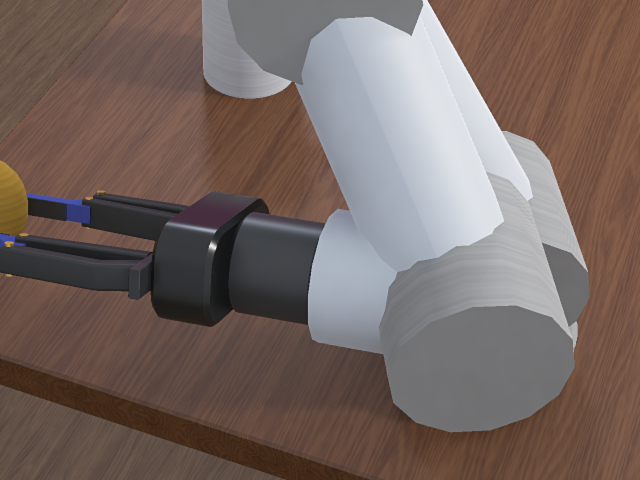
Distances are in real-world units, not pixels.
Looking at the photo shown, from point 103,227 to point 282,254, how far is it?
0.136 meters

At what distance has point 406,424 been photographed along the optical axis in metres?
0.840

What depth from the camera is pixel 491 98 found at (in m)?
1.082

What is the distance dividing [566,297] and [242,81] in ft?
1.207

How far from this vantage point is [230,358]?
0.874 m

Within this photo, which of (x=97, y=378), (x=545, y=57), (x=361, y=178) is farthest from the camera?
(x=545, y=57)

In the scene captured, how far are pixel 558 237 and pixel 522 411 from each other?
126 mm

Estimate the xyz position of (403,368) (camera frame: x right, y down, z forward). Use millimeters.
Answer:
(39, 60, 652)

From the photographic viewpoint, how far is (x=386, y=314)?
66.8cm

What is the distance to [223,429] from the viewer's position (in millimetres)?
833

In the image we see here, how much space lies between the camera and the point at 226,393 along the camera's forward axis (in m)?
0.853

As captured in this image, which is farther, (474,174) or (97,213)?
(97,213)

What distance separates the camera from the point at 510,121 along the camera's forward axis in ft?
3.482

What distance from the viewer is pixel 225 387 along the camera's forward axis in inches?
33.70

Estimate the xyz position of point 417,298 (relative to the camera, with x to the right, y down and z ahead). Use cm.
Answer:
(4.5, 2.7, 64.8)

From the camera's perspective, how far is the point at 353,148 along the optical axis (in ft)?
2.162

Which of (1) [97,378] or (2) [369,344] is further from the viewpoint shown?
(1) [97,378]

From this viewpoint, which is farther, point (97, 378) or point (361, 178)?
point (97, 378)

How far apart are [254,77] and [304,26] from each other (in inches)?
16.29

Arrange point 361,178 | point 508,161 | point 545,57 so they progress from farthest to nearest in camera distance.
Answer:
1. point 545,57
2. point 508,161
3. point 361,178

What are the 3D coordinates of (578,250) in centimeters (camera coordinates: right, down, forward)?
(14.4, 0.6, 78.4)

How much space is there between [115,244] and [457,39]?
1.168 feet

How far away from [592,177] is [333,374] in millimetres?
273
